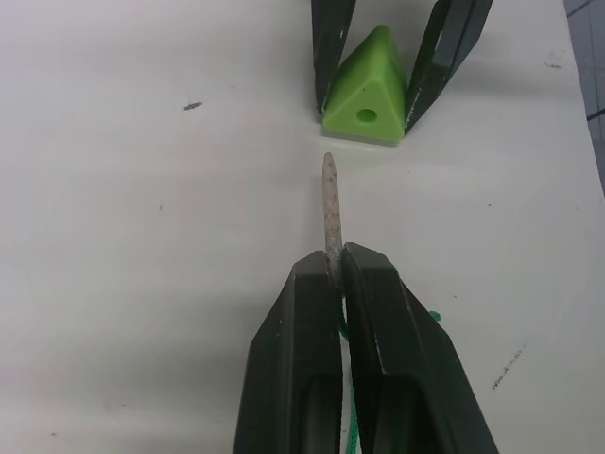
Tell me the distance from the viewpoint to point column 325, row 260. A rough figure will do.
Point column 325, row 260 sits about 9 centimeters away.

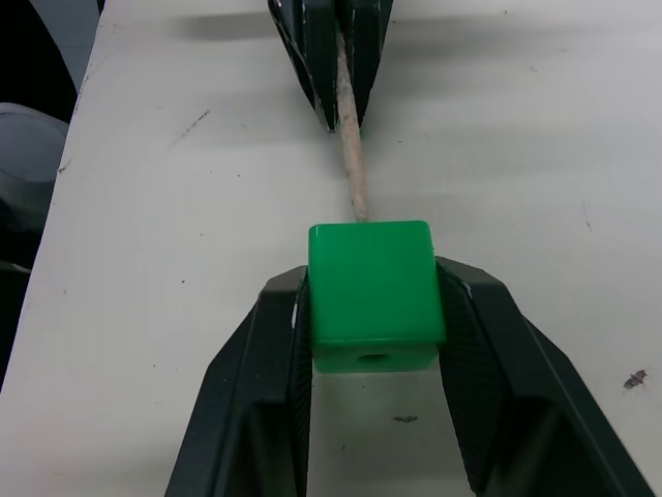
Tell me the distance from the viewpoint to point column 144, row 62. A rough figure will do.
Point column 144, row 62 sits about 15 centimeters away.

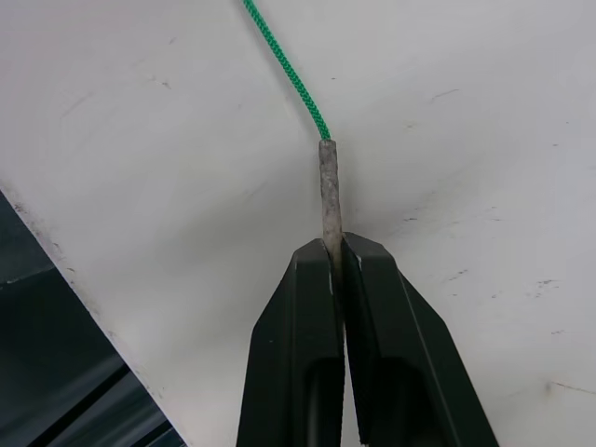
Tell me the distance from the viewpoint to point column 186, row 60. A rough figure will do.
Point column 186, row 60 sits about 10 centimeters away.

